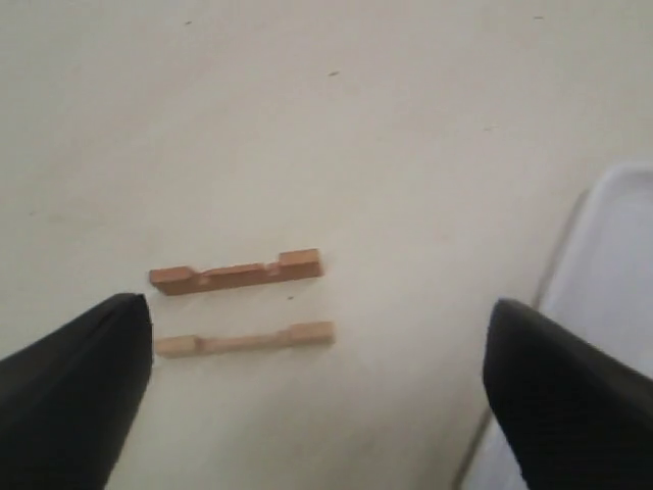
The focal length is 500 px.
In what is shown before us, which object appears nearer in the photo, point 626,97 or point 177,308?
point 177,308

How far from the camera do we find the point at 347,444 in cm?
20.6

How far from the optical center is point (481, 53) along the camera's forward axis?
0.276 metres

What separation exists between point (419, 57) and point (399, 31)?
0.071 ft

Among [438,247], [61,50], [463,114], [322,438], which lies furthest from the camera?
[61,50]

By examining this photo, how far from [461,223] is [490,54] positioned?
10.2cm

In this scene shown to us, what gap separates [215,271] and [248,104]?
0.101 m

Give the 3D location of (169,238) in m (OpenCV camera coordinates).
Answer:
(-0.075, 0.008, 0.244)

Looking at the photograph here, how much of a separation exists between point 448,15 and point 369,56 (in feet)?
0.173

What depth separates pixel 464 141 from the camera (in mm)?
256

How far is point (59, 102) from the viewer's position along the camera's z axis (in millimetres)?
280

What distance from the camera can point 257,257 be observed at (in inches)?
9.36

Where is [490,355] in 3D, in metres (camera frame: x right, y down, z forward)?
(0.039, 0.031, 0.118)

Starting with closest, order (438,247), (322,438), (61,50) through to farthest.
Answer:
(322,438)
(438,247)
(61,50)

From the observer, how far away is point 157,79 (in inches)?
11.12

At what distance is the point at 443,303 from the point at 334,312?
0.049 m

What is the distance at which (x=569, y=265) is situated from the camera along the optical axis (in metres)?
0.229

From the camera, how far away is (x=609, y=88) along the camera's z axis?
26.3cm

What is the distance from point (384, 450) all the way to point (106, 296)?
0.141 meters

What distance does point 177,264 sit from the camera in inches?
9.40

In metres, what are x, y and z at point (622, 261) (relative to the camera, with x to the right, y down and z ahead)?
(0.134, 0.018, 0.229)

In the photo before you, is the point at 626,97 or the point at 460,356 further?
the point at 626,97
